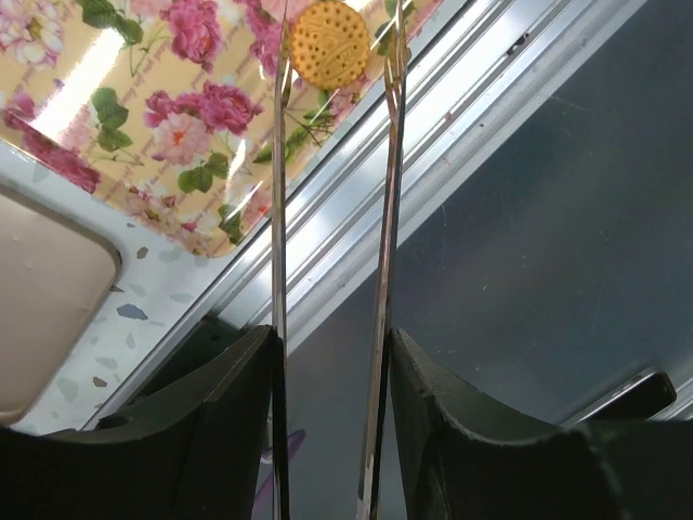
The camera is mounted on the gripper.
What's the spacing between the jaw tips and the golden-brown round cookie?
(a) 0.184 metres
(b) 0.389 metres
(c) 0.086 metres
a

does the flowered tray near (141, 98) fall within 0.3 metres of gripper tips
(a) No
(b) Yes
b

